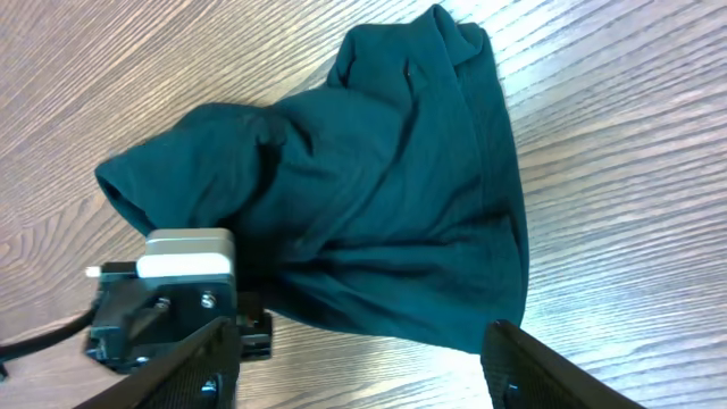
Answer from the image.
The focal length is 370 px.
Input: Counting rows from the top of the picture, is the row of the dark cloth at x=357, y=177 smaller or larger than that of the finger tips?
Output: smaller
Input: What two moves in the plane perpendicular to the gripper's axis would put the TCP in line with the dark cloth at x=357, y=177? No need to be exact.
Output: 4 mm to the left; 29 mm down
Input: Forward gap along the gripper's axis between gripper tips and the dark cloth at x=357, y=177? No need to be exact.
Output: 194 mm
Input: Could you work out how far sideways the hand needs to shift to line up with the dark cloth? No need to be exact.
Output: 4 mm to the left
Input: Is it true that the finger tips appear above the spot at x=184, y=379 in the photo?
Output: yes
